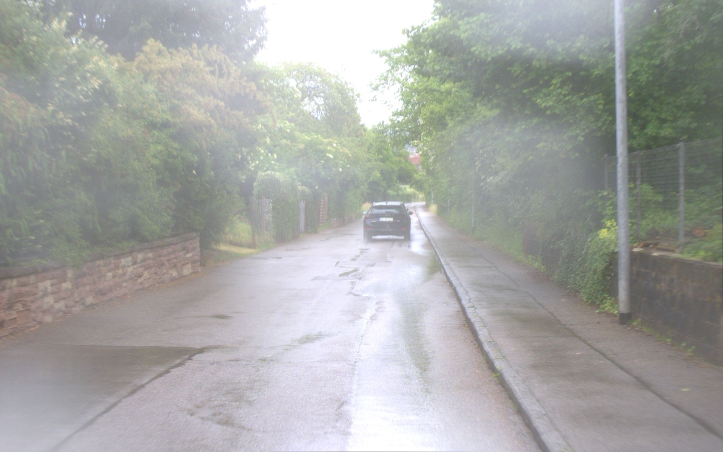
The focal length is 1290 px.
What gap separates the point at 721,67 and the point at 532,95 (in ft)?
18.6

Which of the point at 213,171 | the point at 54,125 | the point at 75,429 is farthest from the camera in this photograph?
the point at 213,171

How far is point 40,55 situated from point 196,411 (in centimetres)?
667

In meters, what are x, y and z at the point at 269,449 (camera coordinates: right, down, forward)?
(-0.57, 1.42, 8.10)

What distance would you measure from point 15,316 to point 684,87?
10893 mm

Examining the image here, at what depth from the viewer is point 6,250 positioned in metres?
14.1

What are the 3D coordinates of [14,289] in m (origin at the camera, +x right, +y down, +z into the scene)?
(-3.72, 0.73, 13.91)

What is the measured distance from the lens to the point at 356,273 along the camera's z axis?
27933 mm

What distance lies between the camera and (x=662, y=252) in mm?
14618

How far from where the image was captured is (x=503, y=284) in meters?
21.7

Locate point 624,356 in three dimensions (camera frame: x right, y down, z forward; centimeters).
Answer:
(243, 123, 1182)

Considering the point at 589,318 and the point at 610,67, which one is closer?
the point at 589,318

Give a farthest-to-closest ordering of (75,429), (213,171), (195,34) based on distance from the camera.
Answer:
(195,34) → (213,171) → (75,429)

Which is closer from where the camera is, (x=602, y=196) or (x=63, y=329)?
(x=63, y=329)

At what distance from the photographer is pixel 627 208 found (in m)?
16.9

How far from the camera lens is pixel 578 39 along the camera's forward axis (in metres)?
17.9

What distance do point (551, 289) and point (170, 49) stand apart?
26.0ft

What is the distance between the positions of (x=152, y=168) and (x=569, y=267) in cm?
701

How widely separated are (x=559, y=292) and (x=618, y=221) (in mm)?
2931

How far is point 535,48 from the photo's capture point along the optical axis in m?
17.9

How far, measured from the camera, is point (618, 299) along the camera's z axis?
52.0 ft

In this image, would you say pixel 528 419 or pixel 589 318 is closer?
pixel 528 419

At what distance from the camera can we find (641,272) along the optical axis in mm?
14356
